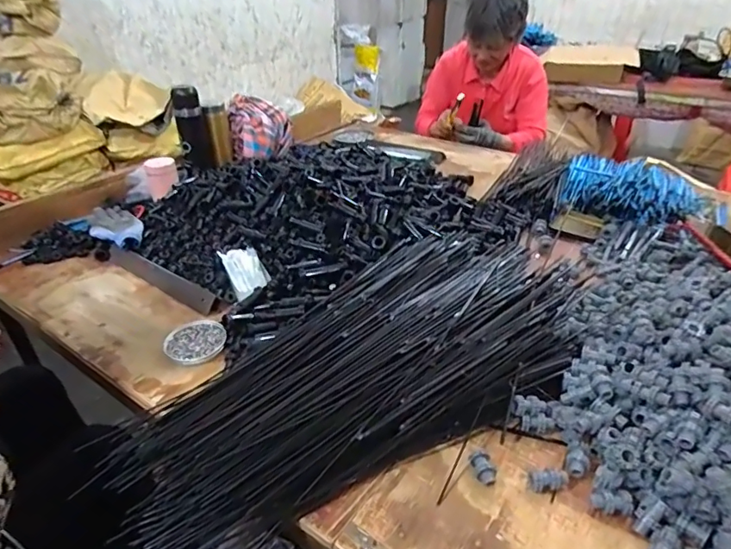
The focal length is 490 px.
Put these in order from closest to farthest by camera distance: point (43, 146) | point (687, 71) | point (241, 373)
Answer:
point (241, 373), point (43, 146), point (687, 71)

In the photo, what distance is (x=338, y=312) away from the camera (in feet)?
2.24

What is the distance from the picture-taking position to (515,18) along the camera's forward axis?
4.596 feet

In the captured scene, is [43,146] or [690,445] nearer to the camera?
[690,445]

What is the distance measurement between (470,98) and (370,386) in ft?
4.32

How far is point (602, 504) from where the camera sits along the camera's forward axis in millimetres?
484

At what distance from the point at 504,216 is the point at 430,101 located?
0.86m

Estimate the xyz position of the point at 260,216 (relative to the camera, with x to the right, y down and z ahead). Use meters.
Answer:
(-0.200, -0.109, 0.938)

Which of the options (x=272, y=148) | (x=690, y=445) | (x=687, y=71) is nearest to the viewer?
(x=690, y=445)

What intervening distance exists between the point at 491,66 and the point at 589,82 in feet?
2.69

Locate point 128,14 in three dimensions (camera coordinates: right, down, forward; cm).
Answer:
(-112.1, -122.0, 235.2)

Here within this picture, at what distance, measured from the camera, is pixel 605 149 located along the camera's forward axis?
2237 millimetres

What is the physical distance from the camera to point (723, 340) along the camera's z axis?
571 mm

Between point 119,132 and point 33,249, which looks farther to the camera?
point 119,132

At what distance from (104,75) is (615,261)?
2156 mm

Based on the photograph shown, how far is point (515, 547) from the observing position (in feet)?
1.52

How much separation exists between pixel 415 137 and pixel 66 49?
1.46 metres

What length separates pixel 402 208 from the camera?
0.98 metres

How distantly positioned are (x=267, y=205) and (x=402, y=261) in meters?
0.32

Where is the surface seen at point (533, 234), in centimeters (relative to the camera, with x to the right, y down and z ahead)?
(33.0, -7.7, 99.1)

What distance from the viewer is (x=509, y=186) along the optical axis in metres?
1.08

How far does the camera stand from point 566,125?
2.19m

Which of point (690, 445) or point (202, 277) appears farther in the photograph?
point (202, 277)
